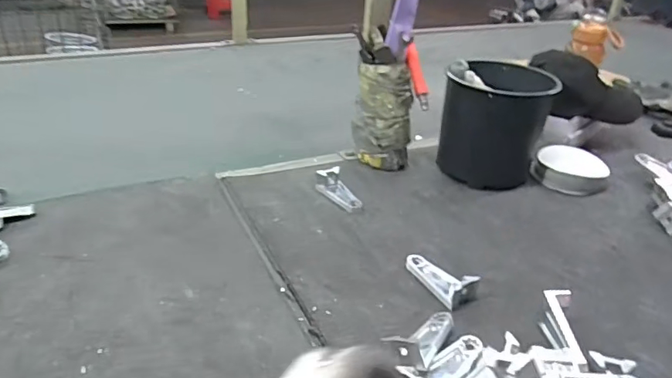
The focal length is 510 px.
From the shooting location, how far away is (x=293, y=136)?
112.1 centimetres

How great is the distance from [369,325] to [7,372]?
0.368m

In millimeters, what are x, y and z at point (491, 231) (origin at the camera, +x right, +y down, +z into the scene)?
(228, 63, 748)

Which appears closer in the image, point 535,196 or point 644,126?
point 535,196

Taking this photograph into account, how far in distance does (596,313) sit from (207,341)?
1.495ft

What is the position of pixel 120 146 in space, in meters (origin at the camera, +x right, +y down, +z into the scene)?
(-0.509, -0.101, 1.206)

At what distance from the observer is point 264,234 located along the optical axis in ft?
2.324

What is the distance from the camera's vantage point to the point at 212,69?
1404 millimetres

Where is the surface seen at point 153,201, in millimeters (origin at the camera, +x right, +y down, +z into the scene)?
(-267, 19, 747)

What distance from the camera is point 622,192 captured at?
0.888 meters

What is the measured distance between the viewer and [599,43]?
1168mm

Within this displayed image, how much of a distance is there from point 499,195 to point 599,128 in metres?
0.406

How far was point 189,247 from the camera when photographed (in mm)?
672

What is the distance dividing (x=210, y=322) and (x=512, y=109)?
21.47 inches

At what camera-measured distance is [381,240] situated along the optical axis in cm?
71.9

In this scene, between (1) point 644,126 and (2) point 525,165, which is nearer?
(2) point 525,165

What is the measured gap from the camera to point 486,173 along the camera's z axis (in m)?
0.849

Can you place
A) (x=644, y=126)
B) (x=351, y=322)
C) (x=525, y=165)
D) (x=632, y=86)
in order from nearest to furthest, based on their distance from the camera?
(x=351, y=322) → (x=525, y=165) → (x=644, y=126) → (x=632, y=86)

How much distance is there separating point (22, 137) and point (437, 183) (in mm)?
1049

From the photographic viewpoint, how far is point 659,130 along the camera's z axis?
113.0cm

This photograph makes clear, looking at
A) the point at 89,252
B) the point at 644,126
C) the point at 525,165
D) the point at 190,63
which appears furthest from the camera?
the point at 190,63

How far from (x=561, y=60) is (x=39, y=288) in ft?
3.174
